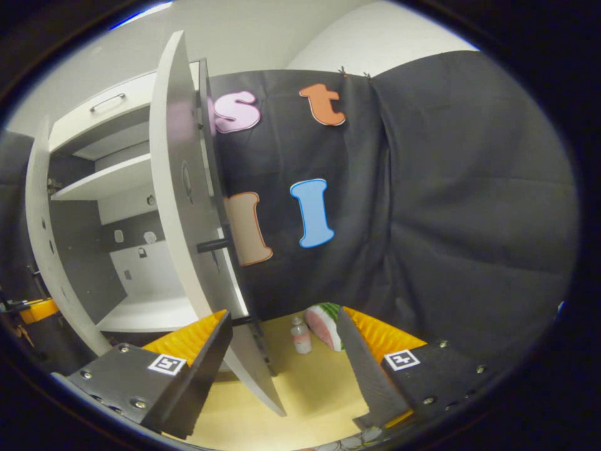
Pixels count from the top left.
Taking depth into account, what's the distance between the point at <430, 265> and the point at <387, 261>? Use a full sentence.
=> A straight line from the point at <430, 265> to the point at <387, 261> would be 237 millimetres long.
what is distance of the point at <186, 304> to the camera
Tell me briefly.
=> The point at <186, 304> sits 481 millimetres from the camera.
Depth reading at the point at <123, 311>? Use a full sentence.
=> Looking through the camera, the point at <123, 311> is about 395 millimetres away.
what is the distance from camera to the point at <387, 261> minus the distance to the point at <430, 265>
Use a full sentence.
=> Relative to the point at <430, 265>, the point at <387, 261> is further back by 225 millimetres.
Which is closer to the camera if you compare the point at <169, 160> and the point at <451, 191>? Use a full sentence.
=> Looking at the point at <169, 160> and the point at <451, 191>, what sits nearer the lens is the point at <169, 160>.
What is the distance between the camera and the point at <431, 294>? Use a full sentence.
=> Along the camera's viewing axis, the point at <431, 294> is 582 millimetres out.
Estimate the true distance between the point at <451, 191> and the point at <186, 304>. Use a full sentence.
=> distance from the point at <451, 191> to the point at <186, 304> is roughly 866 millimetres
